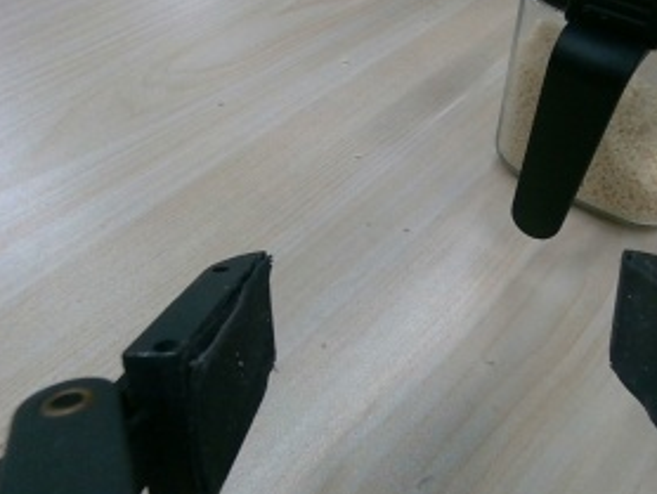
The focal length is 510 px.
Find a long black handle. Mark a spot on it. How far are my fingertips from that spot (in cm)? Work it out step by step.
Where the fingertips would meet: pixel (450, 275), depth ≈ 11.2 cm
Long black handle: pixel (596, 57), depth ≈ 11.6 cm
Ahead = object depth - fingertip depth = 11.6 - 11.2 = 0.4 cm
Right of the fingertips ≈ 3.4 cm
Down from the fingertips ≈ -4.9 cm
Distance = √(ahead² + right² + down²) = √(0.4² + 3.4² + (-4.9)²) = 6.0 cm
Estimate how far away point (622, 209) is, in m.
0.173
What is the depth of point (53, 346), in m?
0.149
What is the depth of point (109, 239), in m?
0.174
